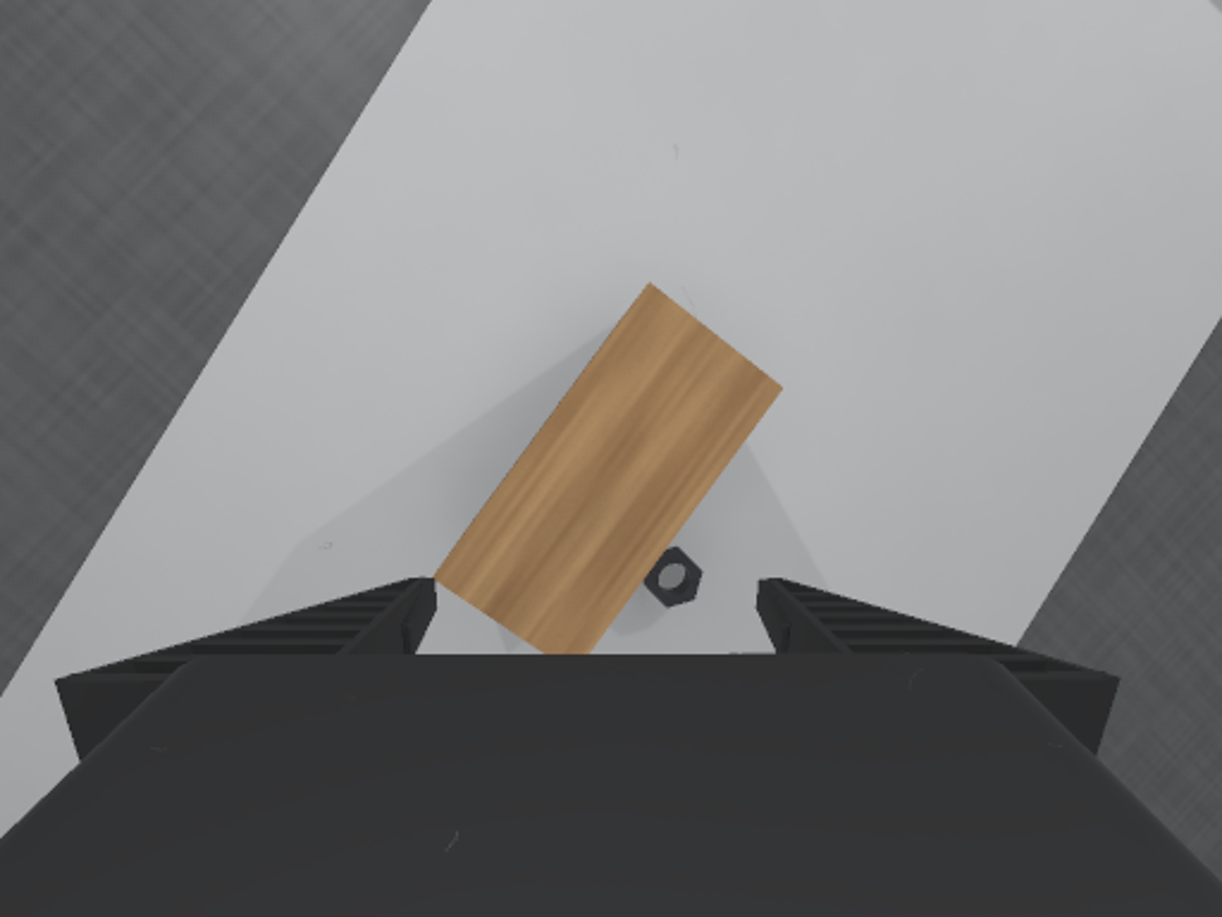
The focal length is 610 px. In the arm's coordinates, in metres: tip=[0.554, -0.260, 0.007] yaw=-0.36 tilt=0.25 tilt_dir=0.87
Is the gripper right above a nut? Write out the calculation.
Nut: at (683, 586)
Spot straight below the gripper: (586, 555)
Gap right in the image ~ 0.042 m
Gap up in the image ~ -0.026 m
Image right, in the arm's axes = (cos(yaw), sin(yaw)) = (cos(-0.36), sin(-0.36)) = (0.936, -0.352)
Image up, in the arm's axes = (-sin(yaw), cos(yaw)) = (0.352, 0.936)
Move = gap right * image right + gap up * image up = 0.042 * (0.936, -0.352) + (-0.026) * (0.352, 0.936) = (0.030, -0.039) m
New position = tip + move = (0.554, -0.260) + (0.030, -0.039) = (0.584, -0.299) m
Length of the move = sqrt(0.030**2 + (-0.039)**2) = 0.049 m
Lined up (within 0.02 m)? 0.049 >= 0.02, so no
